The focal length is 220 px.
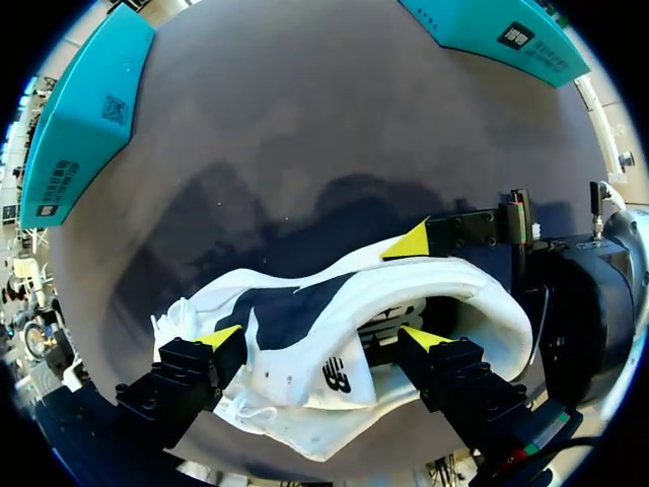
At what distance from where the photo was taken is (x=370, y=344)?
0.449ft

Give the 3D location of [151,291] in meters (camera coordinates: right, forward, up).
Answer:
(-0.198, 0.186, -0.050)

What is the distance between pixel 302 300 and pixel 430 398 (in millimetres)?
79

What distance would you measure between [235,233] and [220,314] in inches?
2.82

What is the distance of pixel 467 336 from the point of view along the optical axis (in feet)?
0.341

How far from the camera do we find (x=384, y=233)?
6.67 inches

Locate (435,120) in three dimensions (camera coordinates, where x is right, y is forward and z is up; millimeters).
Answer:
(106, 155, 120)

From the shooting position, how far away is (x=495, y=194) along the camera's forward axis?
0.523 ft

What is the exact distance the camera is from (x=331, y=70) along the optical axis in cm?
15.3

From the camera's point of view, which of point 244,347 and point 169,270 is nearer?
point 244,347

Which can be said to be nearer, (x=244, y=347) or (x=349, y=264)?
(x=244, y=347)

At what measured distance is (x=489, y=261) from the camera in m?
0.167

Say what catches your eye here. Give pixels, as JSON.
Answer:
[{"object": "little red-and-green strip", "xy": [534, 438]}]

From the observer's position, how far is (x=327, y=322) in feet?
0.293

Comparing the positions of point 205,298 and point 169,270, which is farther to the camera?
point 169,270

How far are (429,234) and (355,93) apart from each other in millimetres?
142

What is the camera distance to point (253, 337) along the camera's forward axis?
108 millimetres

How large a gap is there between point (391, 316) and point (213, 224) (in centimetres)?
16.5
